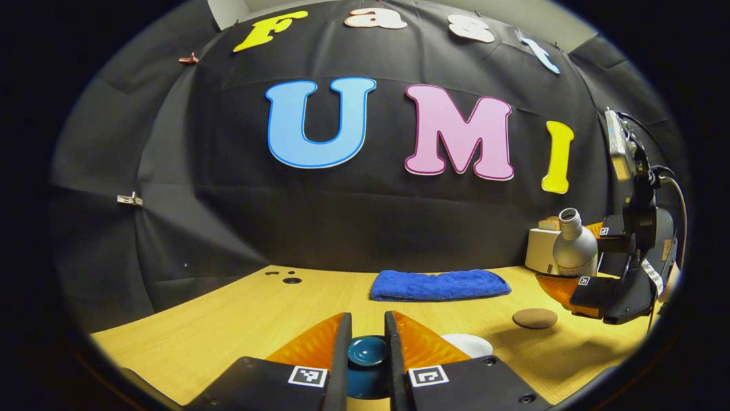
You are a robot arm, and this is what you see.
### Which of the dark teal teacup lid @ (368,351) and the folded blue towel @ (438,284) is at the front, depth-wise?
The dark teal teacup lid.

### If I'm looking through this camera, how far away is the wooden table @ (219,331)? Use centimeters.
23.2 centimeters.

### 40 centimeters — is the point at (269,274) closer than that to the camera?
Nope.

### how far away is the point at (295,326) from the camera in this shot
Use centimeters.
30.7 centimeters.

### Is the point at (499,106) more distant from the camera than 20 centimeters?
Yep.

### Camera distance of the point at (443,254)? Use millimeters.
635 millimeters.

